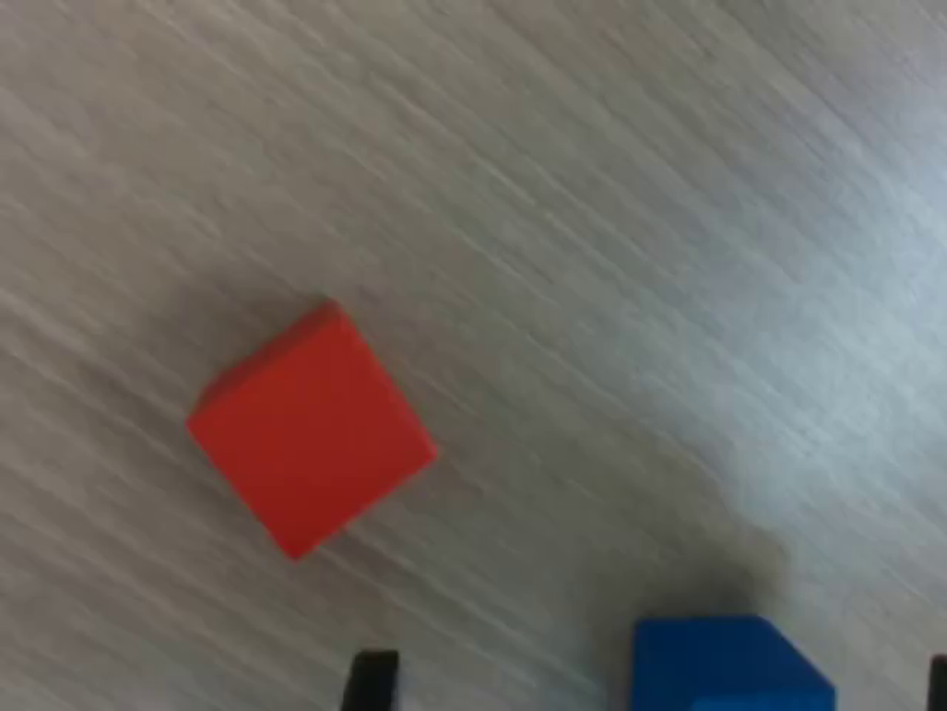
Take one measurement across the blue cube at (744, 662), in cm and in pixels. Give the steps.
Actual size ≈ 2.9 cm
Opposite edges: (634, 662), (808, 662)
Size in the image = 808 − 634 = 174 px
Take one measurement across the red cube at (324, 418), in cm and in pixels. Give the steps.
Actual size ≈ 2.5 cm
Opposite edges: (234, 485), (385, 374)
Size in the image = √((385 − 234)² + (485 − 374)²) = 187 px
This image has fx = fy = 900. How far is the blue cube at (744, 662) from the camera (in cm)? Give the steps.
Distance from the camera = focal length × actual size / size in the image = 900 × 2.9 / 174 = 15.0 cm
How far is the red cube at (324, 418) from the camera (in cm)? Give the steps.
Distance from the camera = focal length × actual size / size in the image = 900 × 2.5 / 187 = 12.0 cm
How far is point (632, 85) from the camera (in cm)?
14.7
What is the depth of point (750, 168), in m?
0.153
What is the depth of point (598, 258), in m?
0.152
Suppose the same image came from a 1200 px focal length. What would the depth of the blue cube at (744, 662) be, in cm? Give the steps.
Distance from the camera = focal length × actual size / size in the image = 1200 × 2.9 / 174 = 20.0 cm
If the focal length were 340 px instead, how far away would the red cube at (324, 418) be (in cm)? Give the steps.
Distance from the camera = focal length × actual size / size in the image = 340 × 2.5 / 187 = 4.5 cm
